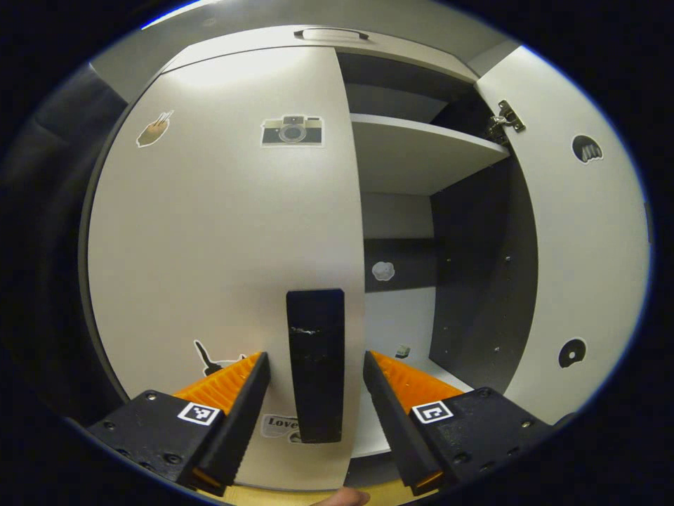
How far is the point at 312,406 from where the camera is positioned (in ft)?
0.360

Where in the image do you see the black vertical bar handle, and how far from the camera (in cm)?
(316, 351), 11.0 cm

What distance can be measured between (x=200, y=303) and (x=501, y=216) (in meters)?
0.429

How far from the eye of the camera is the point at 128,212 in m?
0.122

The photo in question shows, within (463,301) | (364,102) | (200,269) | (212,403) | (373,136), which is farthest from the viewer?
(463,301)

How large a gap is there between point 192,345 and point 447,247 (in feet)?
1.650

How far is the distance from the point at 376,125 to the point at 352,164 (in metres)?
0.086

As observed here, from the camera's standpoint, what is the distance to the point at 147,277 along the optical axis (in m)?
0.124

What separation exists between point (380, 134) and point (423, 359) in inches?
22.66

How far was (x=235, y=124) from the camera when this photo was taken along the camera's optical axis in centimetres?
14.1

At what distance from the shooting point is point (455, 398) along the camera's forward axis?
0.232ft

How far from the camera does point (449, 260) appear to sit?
1.533 ft

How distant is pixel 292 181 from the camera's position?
146 millimetres

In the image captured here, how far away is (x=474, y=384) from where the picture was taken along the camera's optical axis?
1.052ft

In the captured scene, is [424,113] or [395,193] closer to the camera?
[424,113]

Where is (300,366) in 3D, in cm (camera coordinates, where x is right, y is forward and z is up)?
(-1.9, 10.9, -7.1)

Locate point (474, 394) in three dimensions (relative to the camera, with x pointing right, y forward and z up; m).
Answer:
(0.067, 0.070, -0.073)

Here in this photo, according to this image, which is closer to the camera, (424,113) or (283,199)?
(283,199)
